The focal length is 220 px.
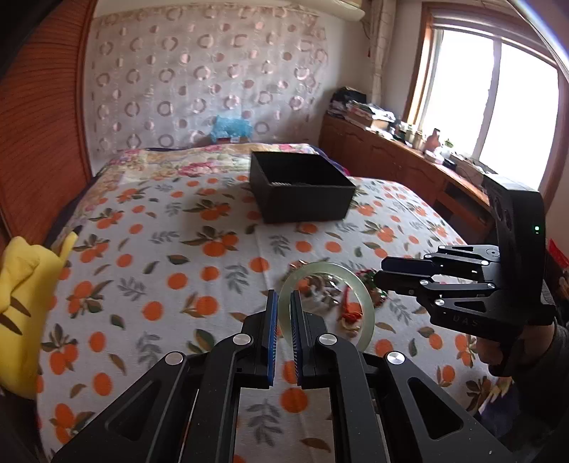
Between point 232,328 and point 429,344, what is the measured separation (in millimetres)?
201

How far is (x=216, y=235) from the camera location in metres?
0.25

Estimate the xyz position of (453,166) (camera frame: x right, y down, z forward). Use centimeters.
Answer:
(125.9, -56.2, 119.4)

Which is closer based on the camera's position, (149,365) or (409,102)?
(149,365)

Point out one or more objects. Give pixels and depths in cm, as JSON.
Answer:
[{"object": "bedspread", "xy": [142, 249], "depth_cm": 21.5}, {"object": "black box", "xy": [302, 191], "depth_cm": 26.2}]

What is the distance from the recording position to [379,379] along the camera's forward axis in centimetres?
6.3

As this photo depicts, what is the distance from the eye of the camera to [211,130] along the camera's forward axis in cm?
179.9

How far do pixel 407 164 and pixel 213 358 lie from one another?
163.2 cm

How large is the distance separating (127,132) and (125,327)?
6.942 ft

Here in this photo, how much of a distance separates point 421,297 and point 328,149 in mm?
2250

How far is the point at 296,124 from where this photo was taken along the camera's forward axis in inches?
78.96

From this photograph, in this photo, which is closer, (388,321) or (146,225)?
(388,321)

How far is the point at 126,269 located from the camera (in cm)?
19.0

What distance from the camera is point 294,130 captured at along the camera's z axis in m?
2.05

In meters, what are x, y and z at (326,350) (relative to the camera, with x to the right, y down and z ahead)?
(0.016, 0.040, 0.073)

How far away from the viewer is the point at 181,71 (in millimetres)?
1296

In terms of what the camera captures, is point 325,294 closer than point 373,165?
Yes

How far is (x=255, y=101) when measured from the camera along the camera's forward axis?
175.9 cm
